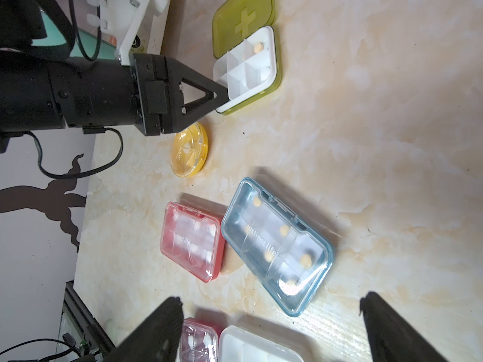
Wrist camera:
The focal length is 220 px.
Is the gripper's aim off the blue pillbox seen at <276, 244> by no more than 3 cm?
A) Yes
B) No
B)
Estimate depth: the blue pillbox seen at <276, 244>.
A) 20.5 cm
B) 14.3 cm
A)
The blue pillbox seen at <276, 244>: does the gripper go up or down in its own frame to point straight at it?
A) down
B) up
A)
